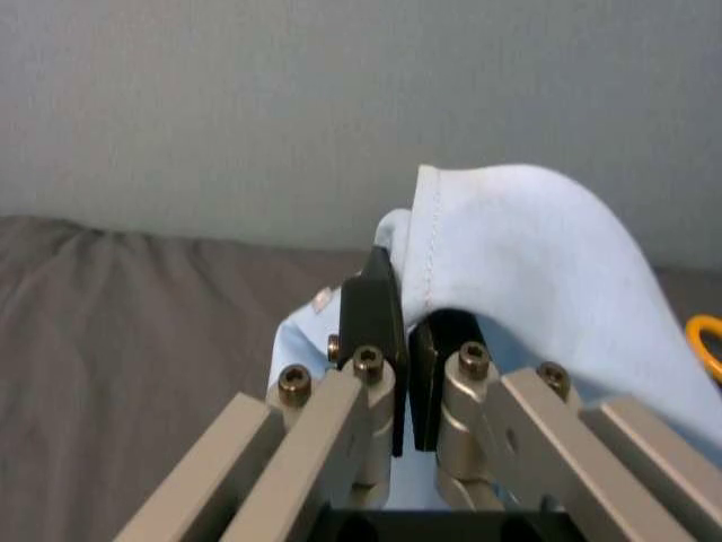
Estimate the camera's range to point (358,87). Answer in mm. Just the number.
345
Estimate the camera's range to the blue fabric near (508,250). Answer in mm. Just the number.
122
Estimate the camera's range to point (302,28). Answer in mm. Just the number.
320
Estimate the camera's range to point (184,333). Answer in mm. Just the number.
354
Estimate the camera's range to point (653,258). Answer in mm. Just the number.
451
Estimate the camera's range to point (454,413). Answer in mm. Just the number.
96
